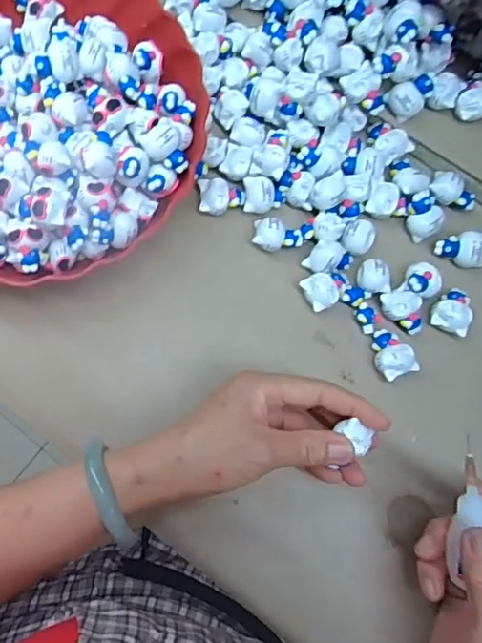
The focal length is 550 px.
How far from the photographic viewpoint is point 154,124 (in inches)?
14.45

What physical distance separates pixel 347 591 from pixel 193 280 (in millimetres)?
239

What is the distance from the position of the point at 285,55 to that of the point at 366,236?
146 mm

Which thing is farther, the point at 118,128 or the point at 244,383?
the point at 118,128

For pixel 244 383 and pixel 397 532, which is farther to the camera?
pixel 397 532

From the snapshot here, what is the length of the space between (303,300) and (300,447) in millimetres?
120

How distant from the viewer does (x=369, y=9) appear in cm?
41.5

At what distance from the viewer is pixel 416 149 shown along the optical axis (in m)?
0.44

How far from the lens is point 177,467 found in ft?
0.99

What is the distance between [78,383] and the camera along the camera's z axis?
1.213 feet

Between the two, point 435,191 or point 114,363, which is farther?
point 435,191

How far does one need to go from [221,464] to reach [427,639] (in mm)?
191

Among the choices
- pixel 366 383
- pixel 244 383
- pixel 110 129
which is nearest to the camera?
pixel 244 383

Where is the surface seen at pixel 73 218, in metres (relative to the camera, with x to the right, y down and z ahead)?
(-0.113, -0.067, 0.349)

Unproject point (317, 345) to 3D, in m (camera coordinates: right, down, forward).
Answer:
(0.051, 0.018, 0.404)

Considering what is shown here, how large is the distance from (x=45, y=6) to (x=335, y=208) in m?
0.26

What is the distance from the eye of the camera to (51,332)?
0.37 m

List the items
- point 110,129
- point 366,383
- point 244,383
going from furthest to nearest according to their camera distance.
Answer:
1. point 366,383
2. point 110,129
3. point 244,383

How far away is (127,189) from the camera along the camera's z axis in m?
0.37

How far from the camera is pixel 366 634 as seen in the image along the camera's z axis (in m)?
0.37

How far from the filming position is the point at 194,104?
1.260 ft

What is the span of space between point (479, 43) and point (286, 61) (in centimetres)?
14.8

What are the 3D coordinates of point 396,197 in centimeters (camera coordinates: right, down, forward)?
(10.8, -8.9, 42.0)
